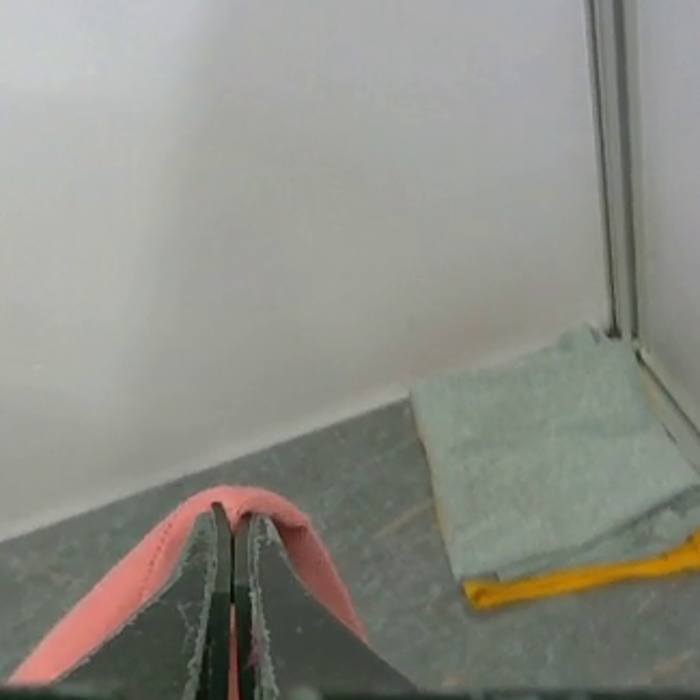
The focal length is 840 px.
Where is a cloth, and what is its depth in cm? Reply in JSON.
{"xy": [556, 468], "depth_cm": 74.6}
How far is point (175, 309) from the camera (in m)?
0.832
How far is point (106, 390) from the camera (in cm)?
88.6
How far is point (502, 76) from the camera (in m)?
0.719
